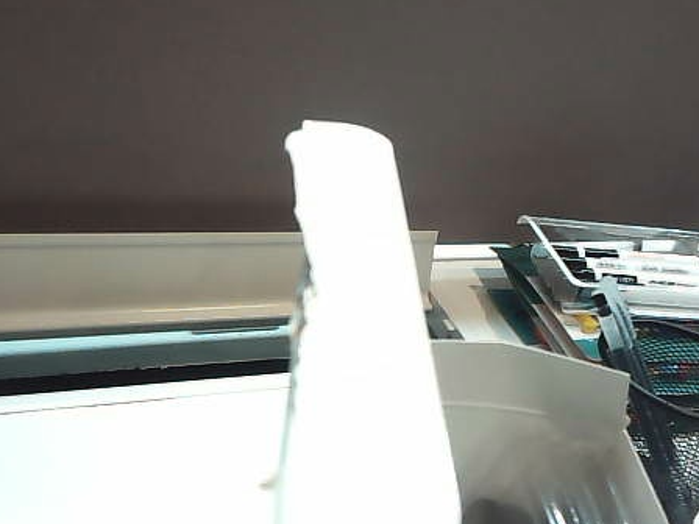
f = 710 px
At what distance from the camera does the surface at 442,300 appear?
23in
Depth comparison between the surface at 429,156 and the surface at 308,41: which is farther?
the surface at 429,156
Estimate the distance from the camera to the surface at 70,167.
19in
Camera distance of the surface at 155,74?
18in
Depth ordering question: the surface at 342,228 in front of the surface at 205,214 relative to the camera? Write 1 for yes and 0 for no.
1
